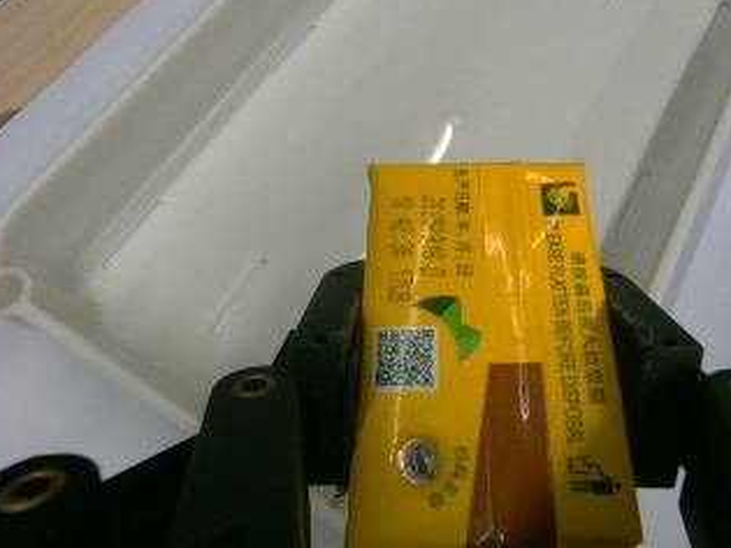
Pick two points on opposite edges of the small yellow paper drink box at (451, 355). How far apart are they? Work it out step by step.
Real size ≈ 4.1 cm
Opposite edges: (363, 355), (611, 355)
Apparent size = 611 − 363 = 248 px
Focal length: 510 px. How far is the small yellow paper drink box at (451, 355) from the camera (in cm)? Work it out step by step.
Depth = focal length × real size ÷ apparent size = 510 × 4.1 ÷ 248 = 8.4 cm
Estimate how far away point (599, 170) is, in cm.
21.8
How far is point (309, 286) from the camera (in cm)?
20.0
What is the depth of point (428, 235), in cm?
9.2
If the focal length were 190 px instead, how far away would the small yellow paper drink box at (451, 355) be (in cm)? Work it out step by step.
Depth = focal length × real size ÷ apparent size = 190 × 4.1 ÷ 248 = 3.1 cm
